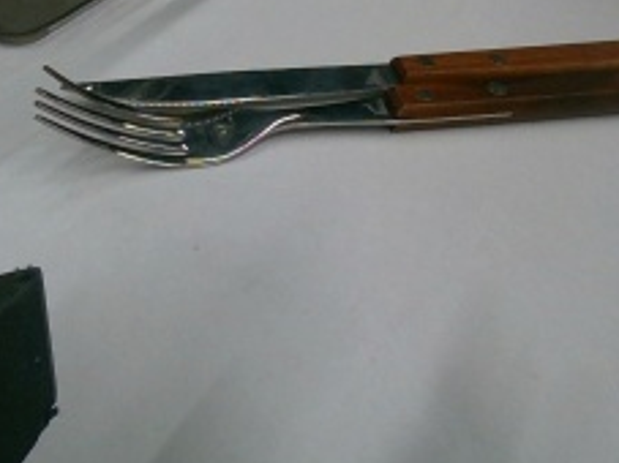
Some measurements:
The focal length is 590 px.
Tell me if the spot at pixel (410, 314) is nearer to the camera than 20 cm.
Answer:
Yep.
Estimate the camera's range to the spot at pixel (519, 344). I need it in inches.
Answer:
5.9 in.
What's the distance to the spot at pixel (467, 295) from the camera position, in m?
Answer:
0.157 m.
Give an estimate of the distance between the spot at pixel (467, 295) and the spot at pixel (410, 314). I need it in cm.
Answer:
1.8 cm.
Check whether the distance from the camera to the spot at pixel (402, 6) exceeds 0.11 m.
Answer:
Yep.
